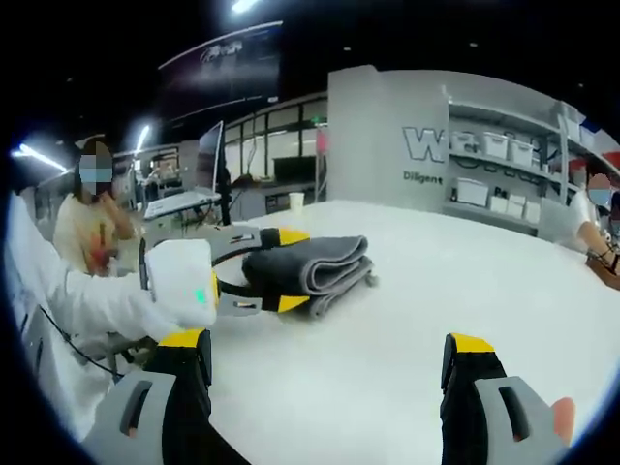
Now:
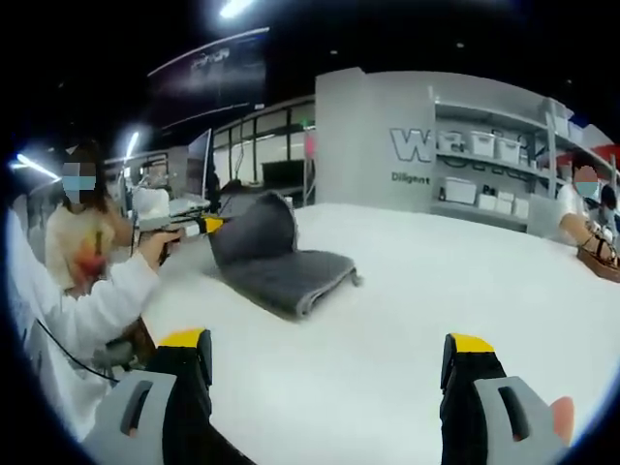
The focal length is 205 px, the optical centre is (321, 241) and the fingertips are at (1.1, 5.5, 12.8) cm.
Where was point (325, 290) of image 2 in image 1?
[340, 291]
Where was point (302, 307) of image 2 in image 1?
[317, 309]
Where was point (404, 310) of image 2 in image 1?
[418, 313]
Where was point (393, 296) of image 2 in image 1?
[408, 298]
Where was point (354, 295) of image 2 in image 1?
[368, 296]
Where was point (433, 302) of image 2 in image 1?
[446, 305]
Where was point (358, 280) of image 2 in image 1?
[373, 280]
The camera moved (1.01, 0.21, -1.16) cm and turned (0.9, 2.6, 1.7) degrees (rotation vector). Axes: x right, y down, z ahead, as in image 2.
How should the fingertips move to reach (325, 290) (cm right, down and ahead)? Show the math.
In image 1: (340, 291)
Lens distortion: small
With the camera's turn undone = (340, 291) rotated by (-0.9, -2.6, -1.7) degrees = (332, 294)
Disparity in x = 332 − 325 = 7 px, too small to triangulate
Depth by eye ≈ 31.3 cm
Right of the camera = (x − centre x) × depth ÷ focal length = (325 − 321) × 31.3 ÷ 205 = 0.6 cm
Down from the camera = (y − centre y) × depth ÷ focal length = (290 − 241) × 31.3 ÷ 205 = 7.5 cm
Offset = (right, down, depth) − fingertips = (0.6, 7.5, 31.3) − (1.1, 5.5, 12.8) = (-0.5, 2.0, 18.5) cm
Between the fingers? no
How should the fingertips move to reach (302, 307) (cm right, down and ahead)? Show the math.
In image 1: (317, 309)
Lens distortion: small
With the camera's turn undone = (317, 309) rotated by (-0.9, -2.6, -1.7) degrees = (310, 313)
Disparity in x = 310 − 302 = 8 px, too small to triangulate
Depth by eye ≈ 27.8 cm
Right of the camera ≈ -2.6 cm
Down from the camera ≈ 9.3 cm
Offset = (right, down, depth) − fingertips = (-2.6, 9.3, 27.8) − (1.1, 5.5, 12.8) = (-3.7, 3.8, 15.0) cm
Between the fingers? no
